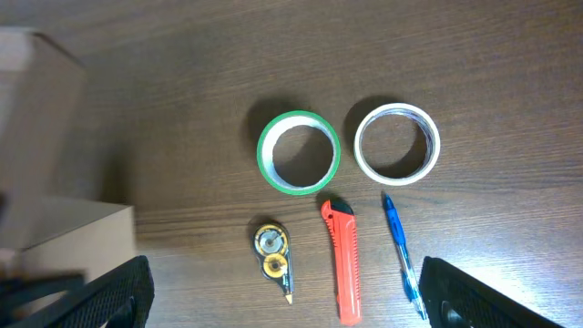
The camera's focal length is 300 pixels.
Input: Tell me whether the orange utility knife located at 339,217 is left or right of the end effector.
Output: right
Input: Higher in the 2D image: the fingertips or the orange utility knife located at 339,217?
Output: the orange utility knife located at 339,217
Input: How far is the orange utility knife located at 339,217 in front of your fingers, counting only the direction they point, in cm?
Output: 21.0 cm
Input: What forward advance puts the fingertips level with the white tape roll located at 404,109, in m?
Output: 0.251 m
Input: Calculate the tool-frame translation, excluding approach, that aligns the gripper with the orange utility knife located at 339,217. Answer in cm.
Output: 5.6 cm to the right and 12.6 cm down
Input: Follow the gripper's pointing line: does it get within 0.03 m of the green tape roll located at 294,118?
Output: yep
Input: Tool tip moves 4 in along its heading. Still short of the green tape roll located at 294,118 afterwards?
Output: yep
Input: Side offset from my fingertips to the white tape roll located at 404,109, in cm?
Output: 12.6 cm to the right
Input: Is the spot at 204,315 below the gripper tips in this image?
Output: yep
